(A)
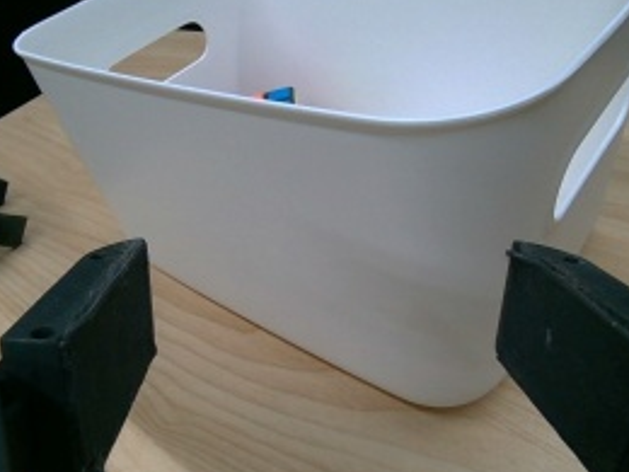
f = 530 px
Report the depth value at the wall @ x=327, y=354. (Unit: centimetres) 23.9 centimetres.
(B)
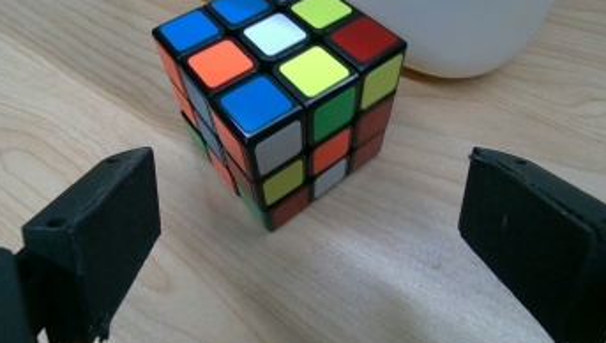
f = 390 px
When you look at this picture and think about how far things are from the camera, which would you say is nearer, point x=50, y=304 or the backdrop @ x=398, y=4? Point x=50, y=304.
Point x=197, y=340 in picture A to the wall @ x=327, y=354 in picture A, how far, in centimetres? 8.5 centimetres.
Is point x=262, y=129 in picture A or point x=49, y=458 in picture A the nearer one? Point x=49, y=458 in picture A.
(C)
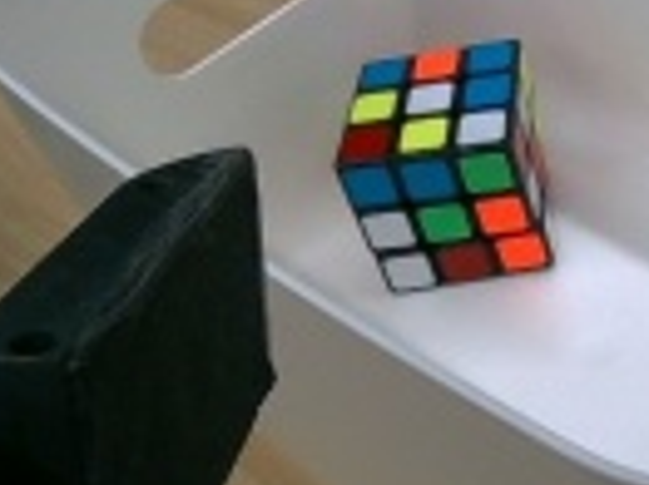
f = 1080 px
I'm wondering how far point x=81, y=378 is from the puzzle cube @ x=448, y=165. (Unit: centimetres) 26.3 centimetres.
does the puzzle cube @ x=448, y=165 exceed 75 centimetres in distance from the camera No.
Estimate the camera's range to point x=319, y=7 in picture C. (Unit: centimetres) 36.9 centimetres.
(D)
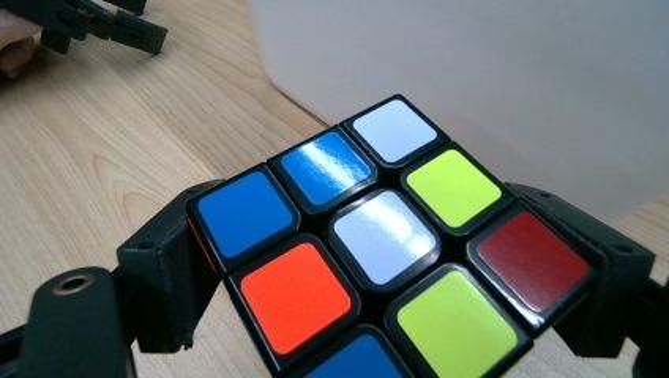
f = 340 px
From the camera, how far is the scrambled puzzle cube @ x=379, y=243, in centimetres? 6.9 centimetres.
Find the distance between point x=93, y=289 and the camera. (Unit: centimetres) 6.0 centimetres.
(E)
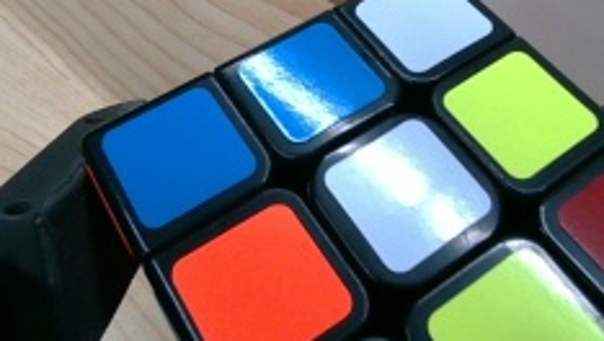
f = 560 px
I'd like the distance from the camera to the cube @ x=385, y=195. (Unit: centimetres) 7.0 centimetres.
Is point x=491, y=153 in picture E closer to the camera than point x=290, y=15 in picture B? Yes.
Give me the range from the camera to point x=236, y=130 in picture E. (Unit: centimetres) 7.5 centimetres.
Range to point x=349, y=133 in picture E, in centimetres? 7.4 centimetres.
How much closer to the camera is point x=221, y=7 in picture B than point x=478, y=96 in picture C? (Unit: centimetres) 21.8 centimetres.
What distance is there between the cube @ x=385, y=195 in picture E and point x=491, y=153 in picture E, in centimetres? 1.5 centimetres.
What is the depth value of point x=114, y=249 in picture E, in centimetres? 8.4 centimetres.
